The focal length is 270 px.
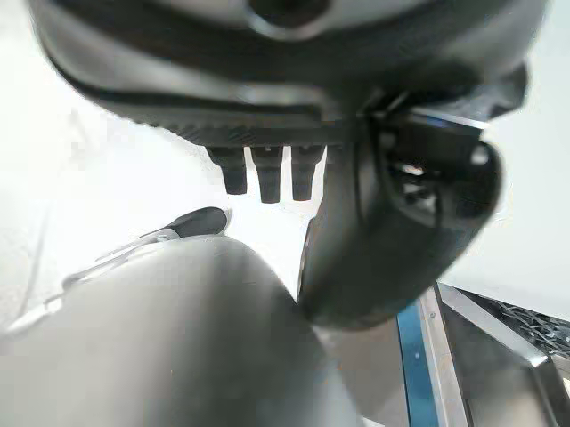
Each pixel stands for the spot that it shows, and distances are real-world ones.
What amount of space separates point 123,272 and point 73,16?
77mm

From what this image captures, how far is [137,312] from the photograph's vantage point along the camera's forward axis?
8.7 centimetres

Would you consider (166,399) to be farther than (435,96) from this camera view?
Yes

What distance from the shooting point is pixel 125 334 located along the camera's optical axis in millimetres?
84

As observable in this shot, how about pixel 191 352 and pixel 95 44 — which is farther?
pixel 191 352

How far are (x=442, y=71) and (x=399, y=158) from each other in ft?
0.045

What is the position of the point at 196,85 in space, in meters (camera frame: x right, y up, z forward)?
(-0.019, 0.026, 0.051)

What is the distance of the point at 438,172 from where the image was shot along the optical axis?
45 millimetres

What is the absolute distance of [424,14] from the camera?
0.037 metres

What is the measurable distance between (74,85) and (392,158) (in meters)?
0.061

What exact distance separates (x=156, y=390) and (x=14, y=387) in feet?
0.118

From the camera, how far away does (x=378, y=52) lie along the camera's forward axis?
4.0cm

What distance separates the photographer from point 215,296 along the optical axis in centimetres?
8.8

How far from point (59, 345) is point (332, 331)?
7.8cm

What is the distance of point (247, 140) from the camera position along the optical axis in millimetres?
66

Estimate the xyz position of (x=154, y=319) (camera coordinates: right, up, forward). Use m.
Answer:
(-0.046, -0.030, 0.087)

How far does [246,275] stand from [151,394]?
3.9 cm

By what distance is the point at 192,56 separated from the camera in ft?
0.151

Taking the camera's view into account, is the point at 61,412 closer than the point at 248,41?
No

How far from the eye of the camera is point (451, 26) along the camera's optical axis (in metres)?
0.037

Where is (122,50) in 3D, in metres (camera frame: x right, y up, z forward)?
(-0.030, 0.030, 0.046)
